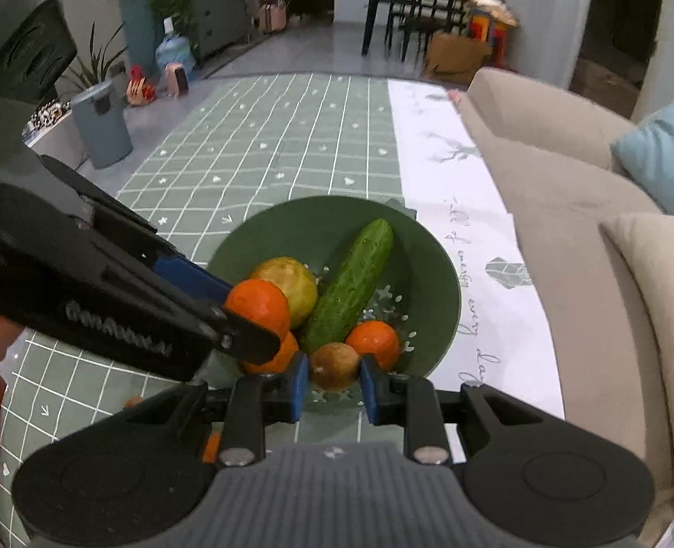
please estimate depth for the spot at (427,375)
188 millimeters.
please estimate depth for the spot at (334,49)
2613 millimeters.
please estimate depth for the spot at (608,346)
279 millimeters.
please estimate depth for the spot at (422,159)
497 millimeters.
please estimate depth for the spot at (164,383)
259 millimeters.
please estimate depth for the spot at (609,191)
478 millimeters.
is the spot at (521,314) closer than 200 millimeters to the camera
No.
